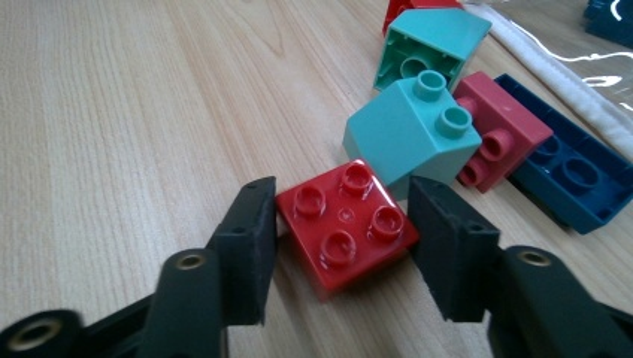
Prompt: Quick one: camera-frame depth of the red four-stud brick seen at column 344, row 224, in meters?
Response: 0.093 meters or so.

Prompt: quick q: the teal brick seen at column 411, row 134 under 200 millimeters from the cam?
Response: Yes

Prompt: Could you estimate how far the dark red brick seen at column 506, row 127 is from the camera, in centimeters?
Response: It's about 10.1 centimeters away.

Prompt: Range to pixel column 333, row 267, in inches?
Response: Its depth is about 3.4 inches.

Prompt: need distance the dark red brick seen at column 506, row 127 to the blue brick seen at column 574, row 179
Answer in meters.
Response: Somewhere around 0.041 meters.

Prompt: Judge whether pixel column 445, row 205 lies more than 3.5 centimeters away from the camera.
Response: Yes

